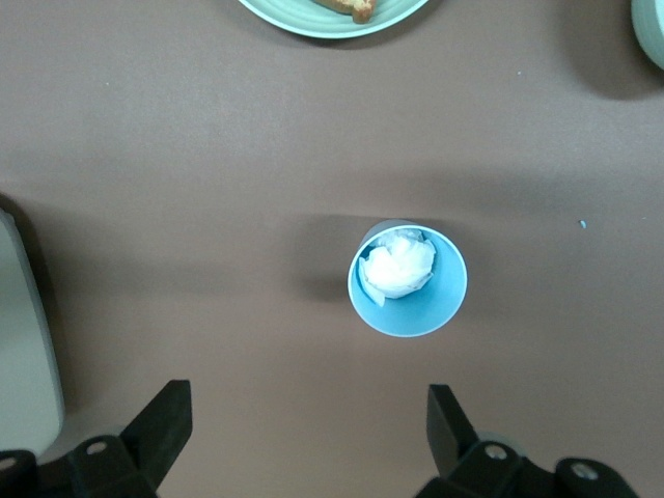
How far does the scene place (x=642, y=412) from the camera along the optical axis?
1.226 ft

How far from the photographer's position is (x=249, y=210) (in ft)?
1.11

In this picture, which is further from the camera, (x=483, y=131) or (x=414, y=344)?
(x=414, y=344)

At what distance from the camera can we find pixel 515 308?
352 millimetres

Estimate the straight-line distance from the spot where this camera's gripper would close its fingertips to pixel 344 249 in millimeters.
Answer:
192

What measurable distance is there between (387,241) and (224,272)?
14.8 cm

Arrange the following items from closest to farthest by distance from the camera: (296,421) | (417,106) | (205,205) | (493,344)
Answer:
(417,106)
(205,205)
(493,344)
(296,421)

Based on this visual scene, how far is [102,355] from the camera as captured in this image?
1.235ft

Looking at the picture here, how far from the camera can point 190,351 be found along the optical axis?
37.3cm

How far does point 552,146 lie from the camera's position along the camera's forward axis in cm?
31.7

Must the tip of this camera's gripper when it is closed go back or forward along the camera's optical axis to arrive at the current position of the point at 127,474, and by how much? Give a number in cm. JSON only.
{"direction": "back", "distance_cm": 7.6}

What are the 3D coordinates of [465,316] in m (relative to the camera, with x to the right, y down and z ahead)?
(0.115, 0.056, 0.356)

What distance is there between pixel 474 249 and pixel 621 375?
186 mm

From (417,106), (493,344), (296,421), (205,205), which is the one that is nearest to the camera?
(417,106)

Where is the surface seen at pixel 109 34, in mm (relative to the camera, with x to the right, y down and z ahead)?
(-173, -168, 306)

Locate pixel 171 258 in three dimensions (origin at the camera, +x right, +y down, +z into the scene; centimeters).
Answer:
(-14.3, 0.5, 35.0)

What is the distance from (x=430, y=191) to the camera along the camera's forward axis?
32.9cm

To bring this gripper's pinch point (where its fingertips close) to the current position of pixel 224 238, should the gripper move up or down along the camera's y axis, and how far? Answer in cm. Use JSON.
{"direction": "up", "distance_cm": 7.5}

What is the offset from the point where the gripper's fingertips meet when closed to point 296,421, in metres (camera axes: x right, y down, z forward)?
(-0.028, 0.101, 0.224)

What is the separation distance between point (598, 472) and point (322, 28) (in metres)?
0.30

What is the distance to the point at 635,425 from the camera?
378 millimetres

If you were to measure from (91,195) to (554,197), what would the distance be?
0.39 metres

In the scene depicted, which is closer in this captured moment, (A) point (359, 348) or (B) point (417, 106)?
(B) point (417, 106)

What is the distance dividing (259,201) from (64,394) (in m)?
0.28

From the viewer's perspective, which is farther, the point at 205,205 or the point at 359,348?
the point at 359,348

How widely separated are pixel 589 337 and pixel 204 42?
408 millimetres

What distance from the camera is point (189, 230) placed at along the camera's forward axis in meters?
0.34
